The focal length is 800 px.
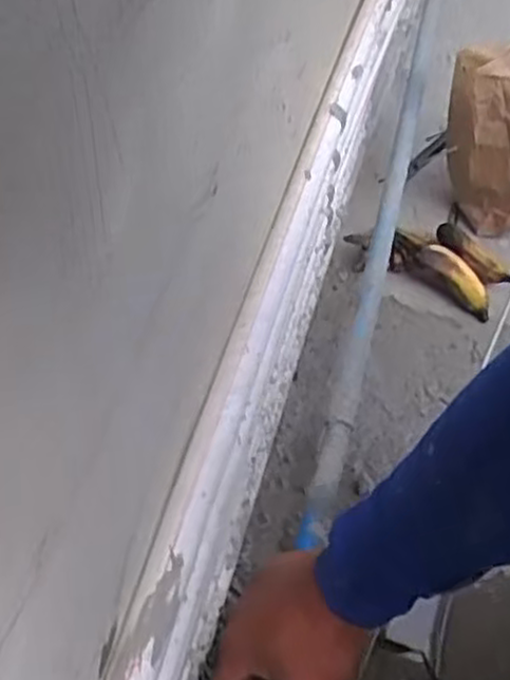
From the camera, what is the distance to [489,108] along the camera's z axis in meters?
0.84

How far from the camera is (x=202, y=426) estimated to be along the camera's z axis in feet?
1.62

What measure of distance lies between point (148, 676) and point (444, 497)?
192mm

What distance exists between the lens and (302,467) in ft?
2.58

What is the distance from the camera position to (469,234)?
96.7 cm

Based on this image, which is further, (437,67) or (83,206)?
(437,67)

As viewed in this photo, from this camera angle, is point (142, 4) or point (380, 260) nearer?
point (142, 4)

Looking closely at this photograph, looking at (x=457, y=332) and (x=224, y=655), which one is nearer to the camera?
(x=224, y=655)

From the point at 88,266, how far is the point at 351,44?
0.60 meters

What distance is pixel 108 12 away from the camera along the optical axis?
0.644 feet

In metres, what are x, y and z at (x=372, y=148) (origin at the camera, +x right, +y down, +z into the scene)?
(0.151, -0.248, 1.023)

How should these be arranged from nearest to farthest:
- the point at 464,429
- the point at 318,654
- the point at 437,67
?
1. the point at 464,429
2. the point at 318,654
3. the point at 437,67

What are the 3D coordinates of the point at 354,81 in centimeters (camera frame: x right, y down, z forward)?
(9.2, -24.0, 73.1)

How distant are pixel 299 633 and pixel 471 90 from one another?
57.1 centimetres

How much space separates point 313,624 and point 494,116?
57.1cm

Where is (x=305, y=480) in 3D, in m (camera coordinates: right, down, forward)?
(0.048, 0.133, 0.782)

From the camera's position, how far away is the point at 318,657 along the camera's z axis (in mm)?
527

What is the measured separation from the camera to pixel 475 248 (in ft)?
3.08

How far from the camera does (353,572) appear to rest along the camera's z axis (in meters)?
0.51

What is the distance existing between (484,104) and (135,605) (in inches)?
25.25

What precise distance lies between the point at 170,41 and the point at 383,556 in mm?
348

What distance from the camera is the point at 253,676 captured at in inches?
22.06

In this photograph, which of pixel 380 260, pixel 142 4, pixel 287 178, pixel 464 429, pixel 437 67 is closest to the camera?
pixel 142 4
